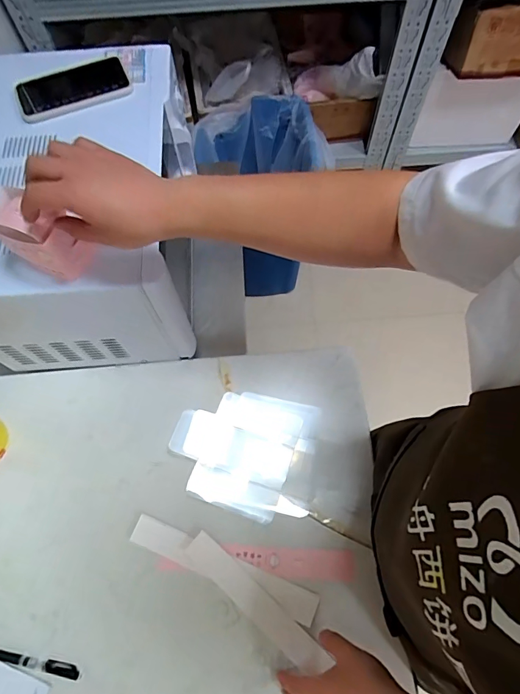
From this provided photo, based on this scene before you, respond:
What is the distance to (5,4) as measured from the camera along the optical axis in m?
1.125

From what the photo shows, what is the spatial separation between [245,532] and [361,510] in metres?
0.181

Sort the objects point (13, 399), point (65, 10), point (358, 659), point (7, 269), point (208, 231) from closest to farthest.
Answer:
point (208, 231) → point (358, 659) → point (7, 269) → point (13, 399) → point (65, 10)

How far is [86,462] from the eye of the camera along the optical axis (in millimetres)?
661

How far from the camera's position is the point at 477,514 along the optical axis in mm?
298

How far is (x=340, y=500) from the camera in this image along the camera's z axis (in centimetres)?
62.9

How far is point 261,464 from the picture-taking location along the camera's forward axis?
0.649 m

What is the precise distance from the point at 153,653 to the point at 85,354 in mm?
458

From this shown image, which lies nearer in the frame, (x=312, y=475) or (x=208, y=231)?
(x=208, y=231)

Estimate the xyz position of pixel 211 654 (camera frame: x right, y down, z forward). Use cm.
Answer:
(-6.8, 43.7, 56.1)

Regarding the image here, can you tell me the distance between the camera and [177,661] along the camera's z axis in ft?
1.826

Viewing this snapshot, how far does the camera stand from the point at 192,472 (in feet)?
2.070

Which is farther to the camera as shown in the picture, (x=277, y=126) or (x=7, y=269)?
(x=277, y=126)

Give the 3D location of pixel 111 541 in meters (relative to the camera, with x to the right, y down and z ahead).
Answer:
(-0.224, 0.298, 0.612)

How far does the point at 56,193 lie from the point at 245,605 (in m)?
0.567

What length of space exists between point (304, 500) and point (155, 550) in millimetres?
235

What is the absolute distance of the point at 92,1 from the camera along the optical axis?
1215 mm

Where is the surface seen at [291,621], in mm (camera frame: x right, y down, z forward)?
(45, 388, 559)

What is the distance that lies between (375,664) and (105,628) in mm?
377

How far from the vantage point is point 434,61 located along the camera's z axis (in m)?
1.394

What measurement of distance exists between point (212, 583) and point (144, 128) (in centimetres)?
68.4

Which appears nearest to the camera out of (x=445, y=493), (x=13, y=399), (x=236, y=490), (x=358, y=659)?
(x=445, y=493)

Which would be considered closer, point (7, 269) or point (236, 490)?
point (7, 269)
